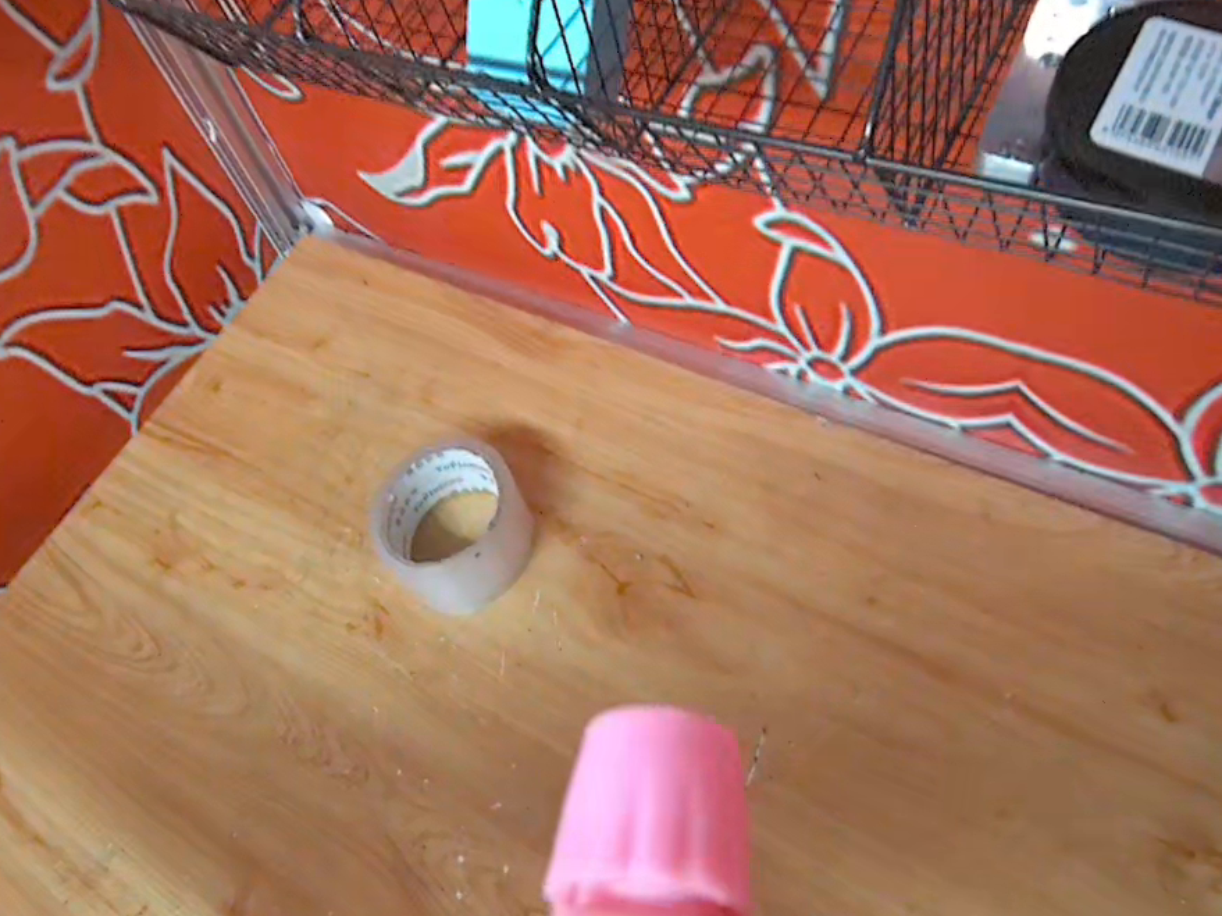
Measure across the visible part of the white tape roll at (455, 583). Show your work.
Actual span ≈ 10.4 cm
Edge pixels: (402, 468), (514, 580)
Span in the image = √((514 - 402)² + (580 - 468)²) = 158 px
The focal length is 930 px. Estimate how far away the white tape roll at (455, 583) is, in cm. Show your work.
Depth = focal length × actual span / span in the image = 930 × 10.4 / 158 = 61.2 cm
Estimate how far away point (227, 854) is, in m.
0.55
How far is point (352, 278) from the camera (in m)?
0.76
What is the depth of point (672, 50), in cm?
47.7
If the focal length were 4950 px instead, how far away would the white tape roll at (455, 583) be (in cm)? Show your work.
Depth = focal length × actual span / span in the image = 4950 × 10.4 / 158 = 325.8 cm
